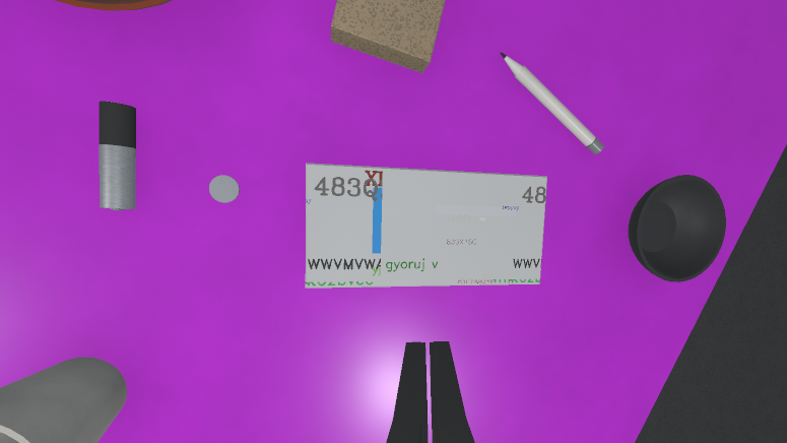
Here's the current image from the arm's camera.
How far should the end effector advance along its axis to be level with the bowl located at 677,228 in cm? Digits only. 24.1
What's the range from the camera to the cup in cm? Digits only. 19.5
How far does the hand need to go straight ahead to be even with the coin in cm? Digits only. 17.3
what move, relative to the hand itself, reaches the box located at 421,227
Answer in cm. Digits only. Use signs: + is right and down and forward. -0.2, -0.5, +10.5
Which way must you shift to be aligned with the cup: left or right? left
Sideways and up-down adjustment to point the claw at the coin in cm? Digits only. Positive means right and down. -13.9, -0.8
